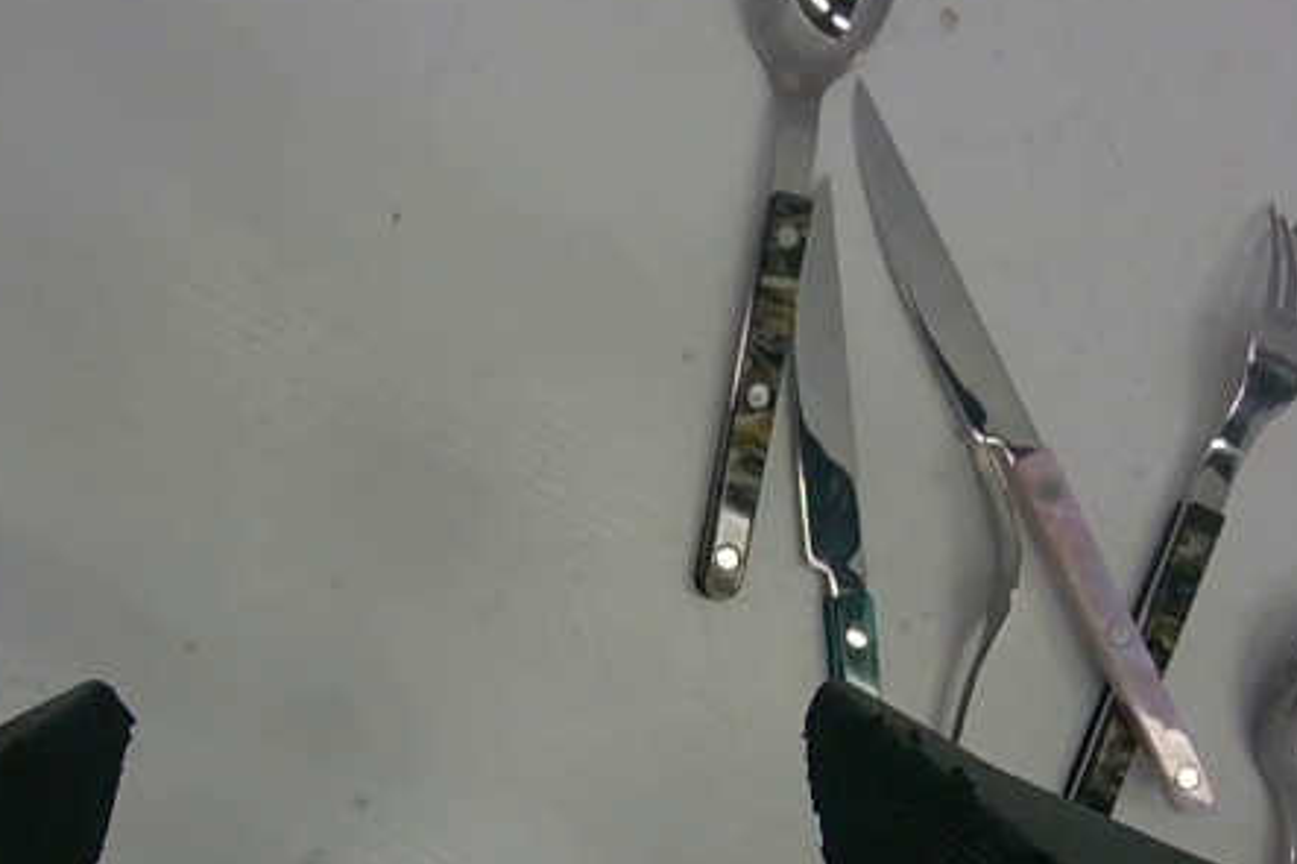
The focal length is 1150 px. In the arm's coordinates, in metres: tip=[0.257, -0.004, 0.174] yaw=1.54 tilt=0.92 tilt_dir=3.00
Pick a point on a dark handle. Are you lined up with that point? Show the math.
Dark handle: pixel (1193, 528)
Going straight down, the gripper lands at: (388, 703)
Gap right in the picture ≈ 0.237 m
Gap up in the picture ≈ 0.051 m
Picture right, in the arm's axes = (cos(yaw), sin(yaw)) = (cos(1.54), sin(1.54)) = (0.031, 1.000)
Picture up, in the arm's axes = (-sin(yaw), cos(yaw)) = (-1.000, 0.031)
Move = gap right × picture right + gap up × picture up = 0.237 × (0.031, 1.000) + 0.051 × (-1.000, 0.031) = (-0.044, 0.239) m
Target = tip + move = (0.257, -0.004) + (-0.044, 0.239) = (0.213, 0.235) m
Length of the move = √((-0.044)² + 0.239²) = 0.243 m
Lined up (within 0.02 m)? 0.243 ≥ 0.02, so no
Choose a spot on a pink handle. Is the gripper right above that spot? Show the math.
Pink handle: pixel (1037, 478)
Going straight down, the gripper lands at: (388, 703)
Gap right in the picture ≈ 0.185 m
Gap up in the picture ≈ 0.065 m
Picture right, in the arm's axes = (cos(yaw), sin(yaw)) = (cos(1.54), sin(1.54)) = (0.031, 1.000)
Picture up, in the arm's axes = (-sin(yaw), cos(yaw)) = (-1.000, 0.031)
Move = gap right × picture right + gap up × picture up = 0.185 × (0.031, 1.000) + 0.065 × (-1.000, 0.031) = (-0.059, 0.187) m
Target = tip + move = (0.257, -0.004) + (-0.059, 0.187) = (0.198, 0.183) m
Length of the move = √((-0.059)² + 0.187²) = 0.196 m
Lined up (within 0.02 m)? 0.196 ≥ 0.02, so no
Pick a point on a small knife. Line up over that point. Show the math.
Small knife: pixel (973, 373)
Going straight down, the gripper lands at: (388, 703)
Gap right in the picture ≈ 0.169 m
Gap up in the picture ≈ 0.096 m
Picture right, in the arm's axes = (cos(yaw), sin(yaw)) = (cos(1.54), sin(1.54)) = (0.031, 1.000)
Picture up, in the arm's axes = (-sin(yaw), cos(yaw)) = (-1.000, 0.031)
Move = gap right × picture right + gap up × picture up = 0.169 × (0.031, 1.000) + 0.096 × (-1.000, 0.031) = (-0.091, 0.172) m
Target = tip + move = (0.257, -0.004) + (-0.091, 0.172) = (0.166, 0.168) m
Length of the move = √((-0.091)² + 0.172²) = 0.195 m
Lined up to begin with (within 0.02 m)? 0.195 ≥ 0.02, so no
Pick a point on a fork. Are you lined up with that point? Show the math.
Fork: pixel (1292, 329)
Going straight down, the gripper lands at: (388, 703)
Gap right in the picture ≈ 0.263 m
Gap up in the picture ≈ 0.110 m
Picture right, in the arm's axes = (cos(yaw), sin(yaw)) = (cos(1.54), sin(1.54)) = (0.031, 1.000)
Picture up, in the arm's axes = (-sin(yaw), cos(yaw)) = (-1.000, 0.031)
Move = gap right × picture right + gap up × picture up = 0.263 × (0.031, 1.000) + 0.110 × (-1.000, 0.031) = (-0.102, 0.266) m
Target = tip + move = (0.257, -0.004) + (-0.102, 0.266) = (0.155, 0.262) m
Length of the move = √((-0.102)² + 0.266²) = 0.285 m
Lined up (within 0.02 m)? 0.285 ≥ 0.02, so no
